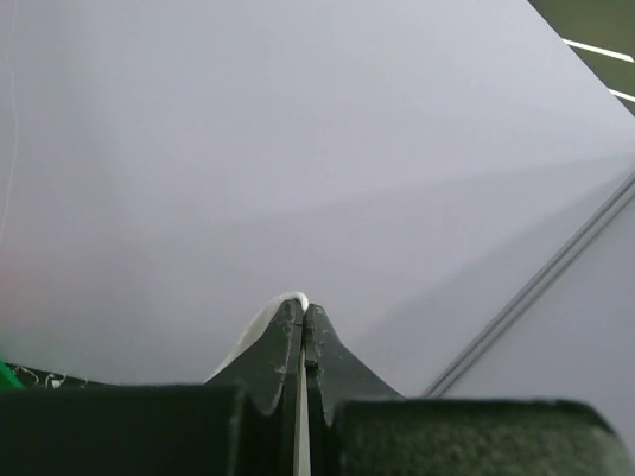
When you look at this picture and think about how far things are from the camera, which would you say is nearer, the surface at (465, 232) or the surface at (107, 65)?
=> the surface at (107, 65)
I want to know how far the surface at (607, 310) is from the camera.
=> around 0.919 meters
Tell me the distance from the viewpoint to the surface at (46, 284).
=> around 0.706 meters
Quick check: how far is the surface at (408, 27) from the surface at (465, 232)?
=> around 0.400 meters
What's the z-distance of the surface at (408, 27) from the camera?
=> around 0.656 meters
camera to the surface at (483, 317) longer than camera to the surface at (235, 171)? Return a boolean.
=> true
